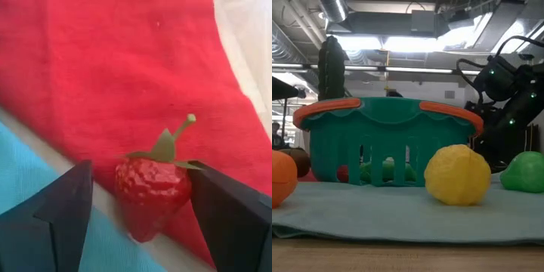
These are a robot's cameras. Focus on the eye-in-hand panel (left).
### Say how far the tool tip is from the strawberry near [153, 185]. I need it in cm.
1.7 cm.

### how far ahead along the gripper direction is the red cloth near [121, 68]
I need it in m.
0.049 m.

